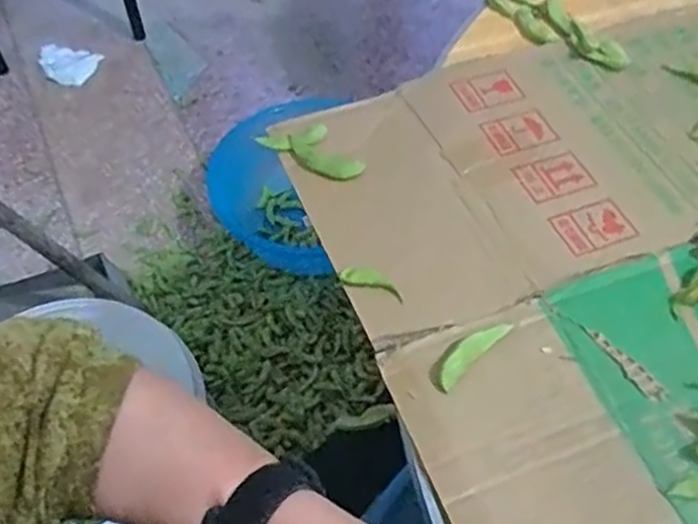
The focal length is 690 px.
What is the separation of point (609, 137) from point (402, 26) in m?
1.529

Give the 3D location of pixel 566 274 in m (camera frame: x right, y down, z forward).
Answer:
(0.146, 0.009, 0.456)

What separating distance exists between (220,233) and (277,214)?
0.421ft

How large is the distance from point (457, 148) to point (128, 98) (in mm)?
1421

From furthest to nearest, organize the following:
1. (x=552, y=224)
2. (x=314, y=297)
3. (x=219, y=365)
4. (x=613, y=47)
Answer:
1. (x=314, y=297)
2. (x=219, y=365)
3. (x=613, y=47)
4. (x=552, y=224)

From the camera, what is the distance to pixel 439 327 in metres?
0.433

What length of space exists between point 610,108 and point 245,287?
89.7 centimetres

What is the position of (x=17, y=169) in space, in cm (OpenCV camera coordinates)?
(-76.8, -21.4, 162.7)

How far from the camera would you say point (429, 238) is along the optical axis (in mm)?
481

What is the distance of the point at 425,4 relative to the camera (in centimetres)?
207.0

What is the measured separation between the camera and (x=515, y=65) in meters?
0.591

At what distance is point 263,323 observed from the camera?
4.055 ft

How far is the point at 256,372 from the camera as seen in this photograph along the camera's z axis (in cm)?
115.4

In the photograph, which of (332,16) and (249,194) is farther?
(332,16)

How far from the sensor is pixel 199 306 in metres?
1.306

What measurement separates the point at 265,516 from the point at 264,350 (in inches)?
35.80

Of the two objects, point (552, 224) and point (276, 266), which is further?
point (276, 266)

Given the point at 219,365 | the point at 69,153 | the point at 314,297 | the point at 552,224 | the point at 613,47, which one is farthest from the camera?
the point at 69,153

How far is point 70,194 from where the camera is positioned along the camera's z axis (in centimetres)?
157.1

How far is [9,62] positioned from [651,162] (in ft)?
5.612

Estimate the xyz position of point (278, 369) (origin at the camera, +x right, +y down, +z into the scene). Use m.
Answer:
(-0.119, 0.183, 1.166)

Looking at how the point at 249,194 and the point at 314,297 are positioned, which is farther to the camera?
the point at 249,194

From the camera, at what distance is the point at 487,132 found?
535 mm
